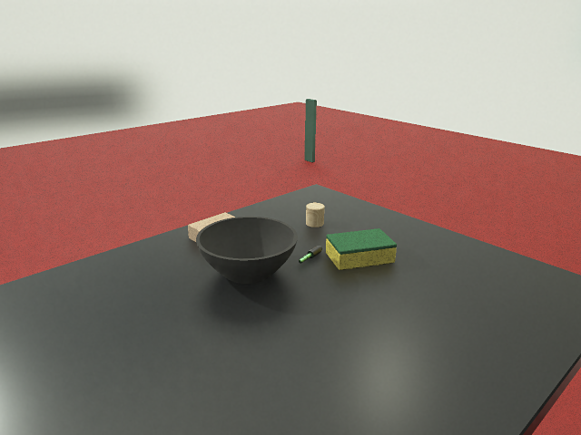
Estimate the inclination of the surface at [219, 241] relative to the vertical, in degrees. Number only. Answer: 32
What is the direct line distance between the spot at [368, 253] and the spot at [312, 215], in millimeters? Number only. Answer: 165
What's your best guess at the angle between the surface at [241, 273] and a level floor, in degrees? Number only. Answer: 57
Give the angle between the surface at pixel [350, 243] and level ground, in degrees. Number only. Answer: 0
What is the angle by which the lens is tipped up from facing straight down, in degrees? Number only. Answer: 67
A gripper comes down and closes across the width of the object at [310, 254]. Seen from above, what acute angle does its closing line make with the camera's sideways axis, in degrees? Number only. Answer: 36
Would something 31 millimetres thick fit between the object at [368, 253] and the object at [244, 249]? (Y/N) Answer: Y
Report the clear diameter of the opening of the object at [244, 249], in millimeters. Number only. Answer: 138
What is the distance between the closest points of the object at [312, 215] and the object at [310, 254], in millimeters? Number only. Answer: 91
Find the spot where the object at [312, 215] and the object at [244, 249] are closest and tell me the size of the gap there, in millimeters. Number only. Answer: 120
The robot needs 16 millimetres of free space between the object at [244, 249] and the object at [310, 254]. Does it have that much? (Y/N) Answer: Y
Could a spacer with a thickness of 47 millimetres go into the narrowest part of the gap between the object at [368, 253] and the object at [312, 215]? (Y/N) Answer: Y
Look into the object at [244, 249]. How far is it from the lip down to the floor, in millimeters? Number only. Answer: 55
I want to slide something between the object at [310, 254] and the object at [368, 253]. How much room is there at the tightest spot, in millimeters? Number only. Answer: 6
